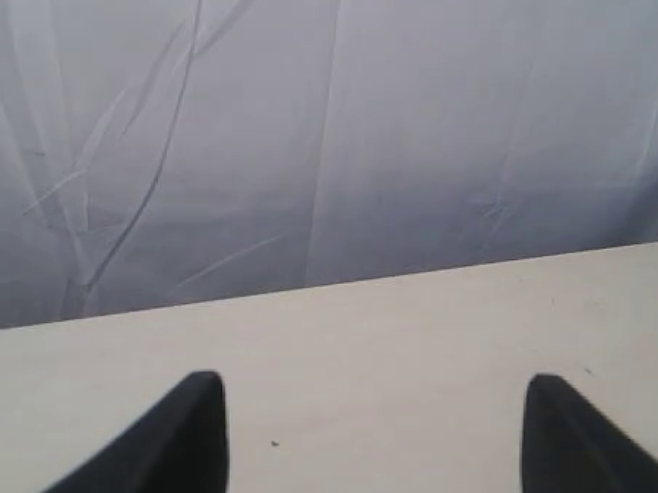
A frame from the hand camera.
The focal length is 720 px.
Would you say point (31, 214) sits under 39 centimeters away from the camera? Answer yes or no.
No.
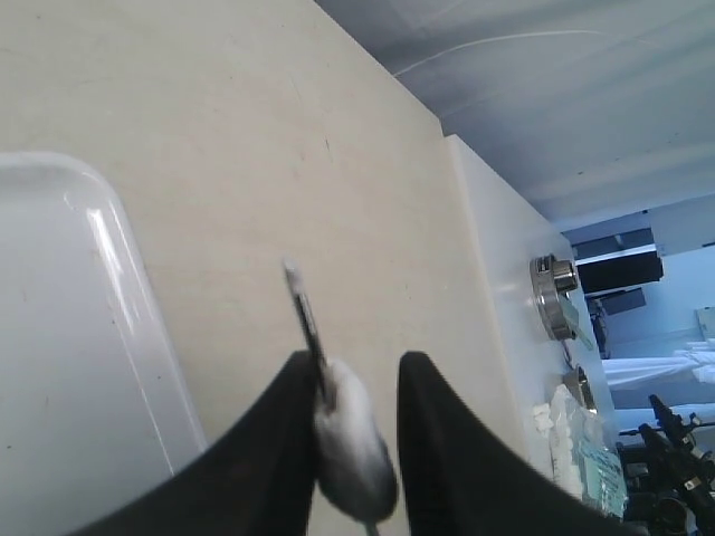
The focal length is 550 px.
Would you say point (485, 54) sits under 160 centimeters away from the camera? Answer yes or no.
Yes.
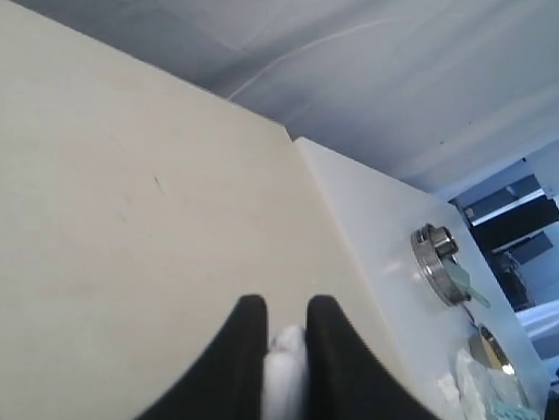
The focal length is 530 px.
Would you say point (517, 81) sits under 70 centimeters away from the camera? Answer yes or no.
No.
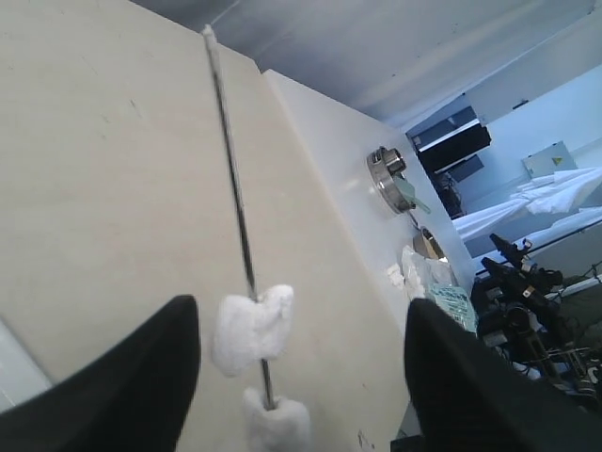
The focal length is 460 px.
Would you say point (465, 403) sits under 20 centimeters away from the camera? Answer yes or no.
Yes.
